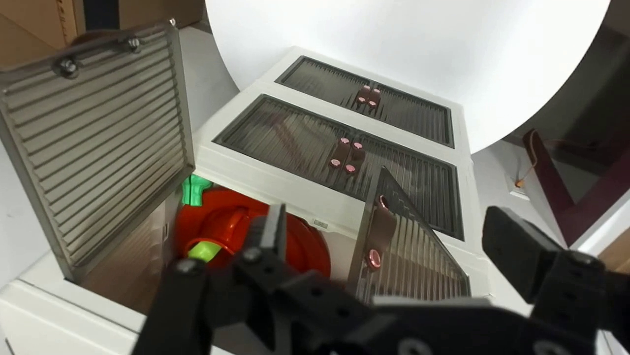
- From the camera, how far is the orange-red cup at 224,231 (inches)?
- Roughly 19.8 inches from the viewpoint.
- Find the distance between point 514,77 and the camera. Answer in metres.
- Looks like 0.838 metres.
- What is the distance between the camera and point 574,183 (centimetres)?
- That's 139.3 centimetres.
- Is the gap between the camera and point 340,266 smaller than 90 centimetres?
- yes
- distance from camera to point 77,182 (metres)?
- Close to 0.312 metres.
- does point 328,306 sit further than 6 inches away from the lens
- no
